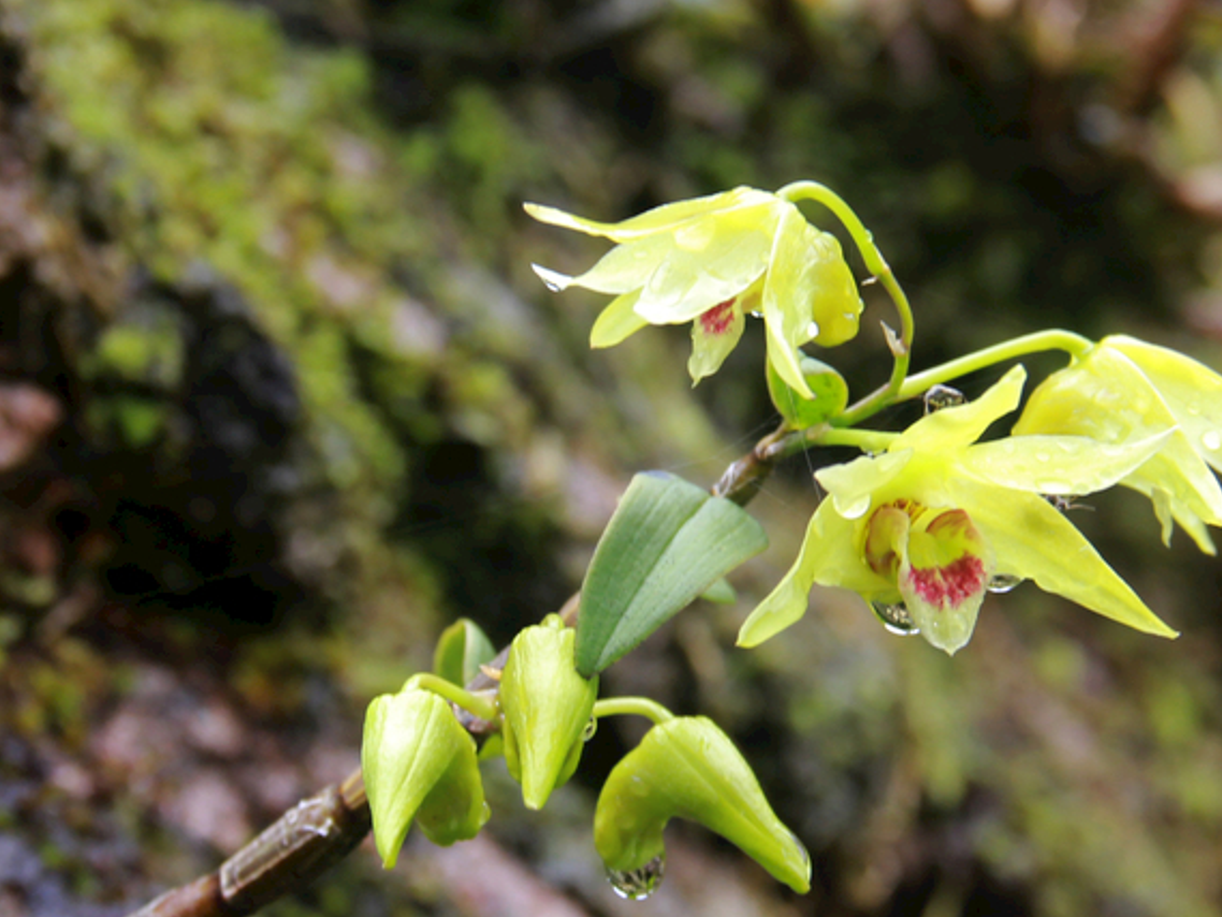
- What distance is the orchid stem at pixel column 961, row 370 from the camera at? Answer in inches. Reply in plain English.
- Along the camera's viewing axis, the orchid stem at pixel column 961, row 370 is 4.2 inches out.
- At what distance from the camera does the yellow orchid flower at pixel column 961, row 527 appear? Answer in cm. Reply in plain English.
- The yellow orchid flower at pixel column 961, row 527 has a depth from the camera of 10.8 centimetres.
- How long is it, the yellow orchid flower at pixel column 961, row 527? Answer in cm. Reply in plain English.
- The physical length of the yellow orchid flower at pixel column 961, row 527 comes to roughly 3.3 centimetres.
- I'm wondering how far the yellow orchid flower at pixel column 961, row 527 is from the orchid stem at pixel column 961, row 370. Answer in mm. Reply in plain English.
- The real-world distance between the orchid stem at pixel column 961, row 370 and the yellow orchid flower at pixel column 961, row 527 is approximately 11 millimetres.
